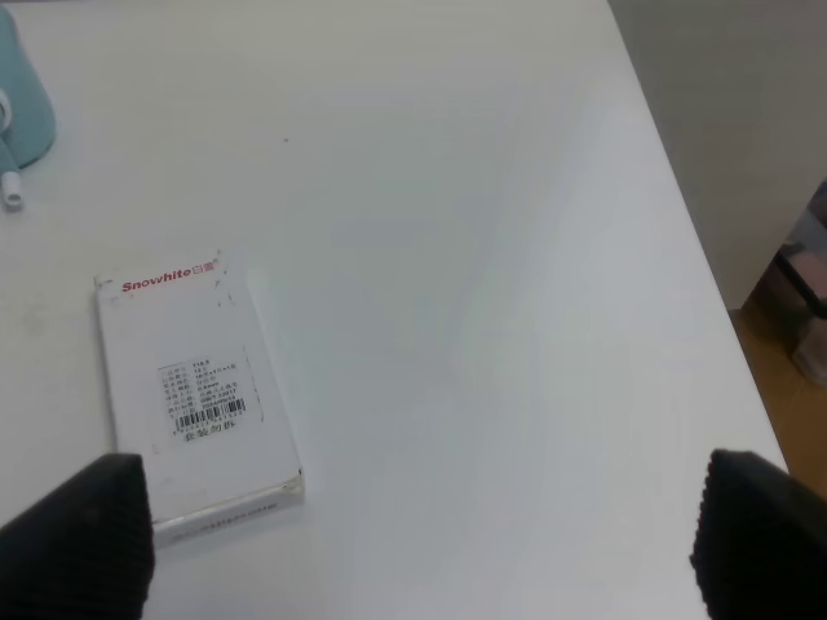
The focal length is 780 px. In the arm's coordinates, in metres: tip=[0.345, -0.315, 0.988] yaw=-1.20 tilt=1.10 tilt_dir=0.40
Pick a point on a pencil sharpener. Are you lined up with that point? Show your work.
Pencil sharpener: pixel (23, 116)
Where the gripper would land if it went straight down: below the image
Offset right in the image ≈ -0.229 m
Offset up in the image ≈ 0.339 m
Image right, in the arm's axes = (cos(yaw), sin(yaw)) = (cos(-1.20), sin(-1.20)) = (0.362, -0.932)
Image up, in the arm's axes = (-sin(yaw), cos(yaw)) = (0.932, 0.362)
Move = offset right * image right + offset up * image up = -0.229 * (0.362, -0.932) + 0.339 * (0.932, 0.362) = (0.233, 0.336) m
New position = tip + move = (0.345, -0.315) + (0.233, 0.336) = (0.578, 0.021) m
Length of the move = sqrt(0.233^2 + 0.336^2) = 0.409 m
Lined up (within 0.02 m)? 0.409 >= 0.02, so no
